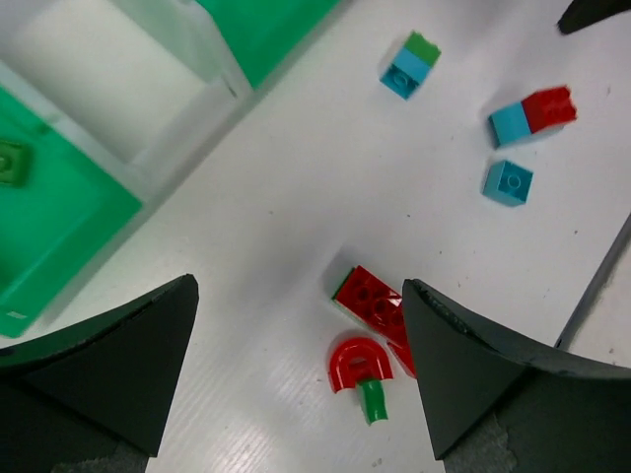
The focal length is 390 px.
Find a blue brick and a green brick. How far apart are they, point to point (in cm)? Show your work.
Blue brick: pixel (507, 186), depth ~ 34.1 cm
Green brick: pixel (417, 44), depth ~ 32.9 cm
Difference in the image plane ~ 14.6 cm
Depth difference = 34.1 - 32.9 = 1.2 cm
Distance = sqrt(difference in the image plane**2 + depth difference**2) = sqrt(14.6**2 + 1.2**2) = 14.6 cm
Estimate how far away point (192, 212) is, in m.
0.309
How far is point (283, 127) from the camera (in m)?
0.331
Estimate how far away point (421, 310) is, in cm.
12.7
